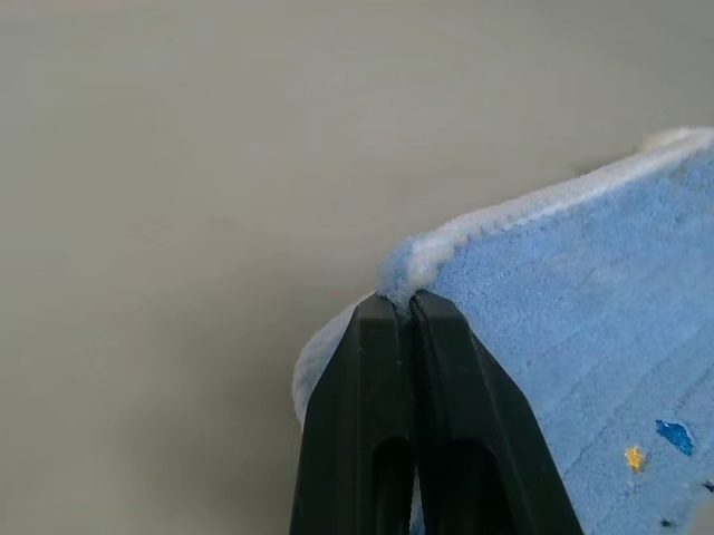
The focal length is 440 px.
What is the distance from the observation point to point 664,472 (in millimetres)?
112

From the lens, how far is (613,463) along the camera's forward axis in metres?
0.11

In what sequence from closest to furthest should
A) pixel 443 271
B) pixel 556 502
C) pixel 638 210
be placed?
pixel 556 502
pixel 443 271
pixel 638 210

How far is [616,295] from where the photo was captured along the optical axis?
130 mm

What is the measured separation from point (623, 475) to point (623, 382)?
2.4cm

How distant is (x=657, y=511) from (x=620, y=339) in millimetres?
43

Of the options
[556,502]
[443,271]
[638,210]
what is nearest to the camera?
[556,502]

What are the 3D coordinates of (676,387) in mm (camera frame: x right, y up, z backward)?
(91, -34, -123)

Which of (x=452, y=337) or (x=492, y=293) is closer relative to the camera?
(x=452, y=337)

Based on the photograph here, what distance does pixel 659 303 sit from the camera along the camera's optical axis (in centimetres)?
13.4

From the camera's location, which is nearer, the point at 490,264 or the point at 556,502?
the point at 556,502

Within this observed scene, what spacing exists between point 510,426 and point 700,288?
12.1 cm

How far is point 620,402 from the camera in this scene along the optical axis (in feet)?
0.38

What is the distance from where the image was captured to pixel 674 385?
123mm

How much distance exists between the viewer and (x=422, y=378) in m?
0.07

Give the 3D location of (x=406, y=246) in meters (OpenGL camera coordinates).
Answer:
(0.011, 0.005, -0.099)

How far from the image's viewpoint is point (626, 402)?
0.384 feet

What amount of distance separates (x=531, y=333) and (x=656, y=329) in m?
0.05

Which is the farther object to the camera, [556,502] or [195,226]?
[195,226]

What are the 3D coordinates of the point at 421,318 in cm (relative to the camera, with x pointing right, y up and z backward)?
(1.1, -0.9, -7.9)

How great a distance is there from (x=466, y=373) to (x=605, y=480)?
2.77 inches

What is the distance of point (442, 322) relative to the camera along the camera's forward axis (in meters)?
0.08

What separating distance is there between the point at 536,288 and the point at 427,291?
4.5cm
